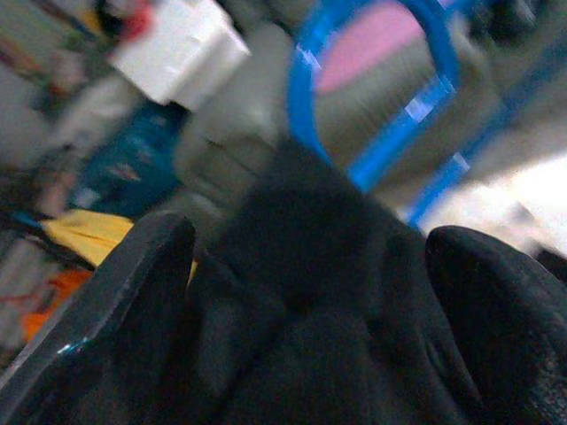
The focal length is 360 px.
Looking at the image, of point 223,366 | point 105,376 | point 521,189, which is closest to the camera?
point 105,376

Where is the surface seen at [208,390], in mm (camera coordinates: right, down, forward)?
(-16, 36, 73)

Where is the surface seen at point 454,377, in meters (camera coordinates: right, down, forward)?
(0.039, 0.038, 0.081)

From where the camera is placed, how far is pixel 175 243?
0.284ft

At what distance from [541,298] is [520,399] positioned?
1.8 centimetres

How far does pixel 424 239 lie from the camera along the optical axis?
114 millimetres

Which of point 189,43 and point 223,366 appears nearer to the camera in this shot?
point 223,366

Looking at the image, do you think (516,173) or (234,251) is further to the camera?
(516,173)

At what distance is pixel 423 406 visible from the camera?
0.080 meters

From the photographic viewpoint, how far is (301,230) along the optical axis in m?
0.108

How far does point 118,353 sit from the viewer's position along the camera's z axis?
0.196 feet

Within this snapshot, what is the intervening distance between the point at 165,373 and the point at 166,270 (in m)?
0.022

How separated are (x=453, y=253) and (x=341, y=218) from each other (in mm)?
34

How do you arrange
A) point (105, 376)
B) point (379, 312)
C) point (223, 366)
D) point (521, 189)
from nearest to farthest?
1. point (105, 376)
2. point (223, 366)
3. point (379, 312)
4. point (521, 189)

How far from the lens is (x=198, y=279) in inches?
3.77

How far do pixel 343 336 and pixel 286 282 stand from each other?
2.1 centimetres

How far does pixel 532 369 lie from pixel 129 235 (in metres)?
0.082

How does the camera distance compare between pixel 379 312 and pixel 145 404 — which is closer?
pixel 145 404

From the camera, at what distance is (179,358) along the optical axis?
0.078 meters

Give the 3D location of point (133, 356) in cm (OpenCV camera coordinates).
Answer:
(-2.7, 2.6, 6.4)

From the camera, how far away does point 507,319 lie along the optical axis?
0.068m

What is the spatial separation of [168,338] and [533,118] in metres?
1.117

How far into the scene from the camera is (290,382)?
0.080 m
